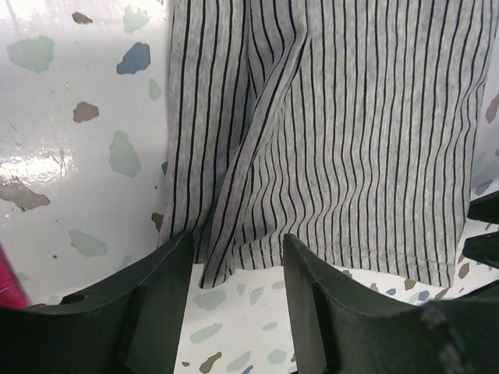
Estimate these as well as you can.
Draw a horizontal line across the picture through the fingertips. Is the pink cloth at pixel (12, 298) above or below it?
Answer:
below
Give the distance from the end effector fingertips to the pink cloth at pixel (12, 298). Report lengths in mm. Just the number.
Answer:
105
